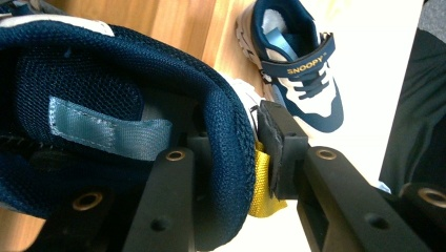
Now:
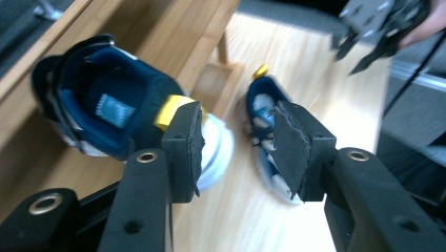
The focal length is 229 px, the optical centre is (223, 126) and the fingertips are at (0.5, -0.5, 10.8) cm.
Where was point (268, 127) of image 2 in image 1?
[286, 62]
